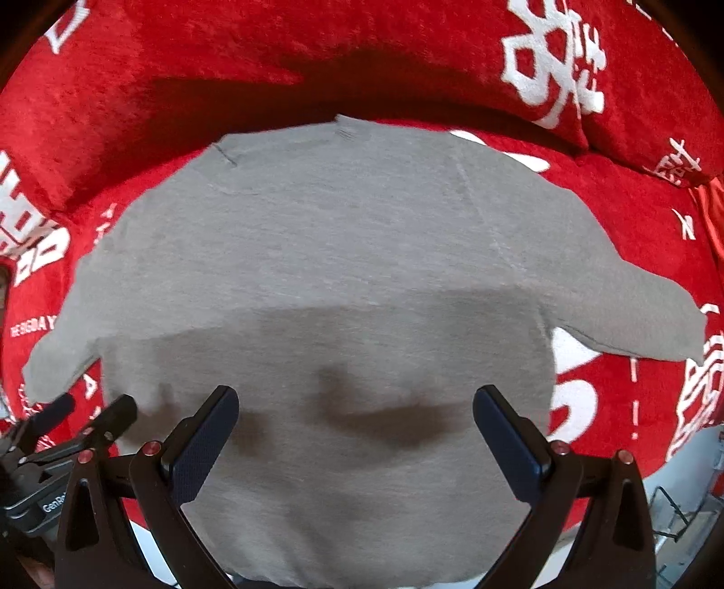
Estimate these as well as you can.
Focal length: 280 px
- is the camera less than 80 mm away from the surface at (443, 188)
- No
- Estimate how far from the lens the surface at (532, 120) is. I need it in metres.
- Roughly 0.187 m.
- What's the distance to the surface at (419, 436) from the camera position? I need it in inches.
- Looks like 6.7 in.
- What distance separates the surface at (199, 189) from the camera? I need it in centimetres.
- The camera is 22.3 cm from the surface at (199, 189).
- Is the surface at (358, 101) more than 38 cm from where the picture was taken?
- No
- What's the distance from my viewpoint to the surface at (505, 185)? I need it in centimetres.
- Estimated at 20.0 cm.
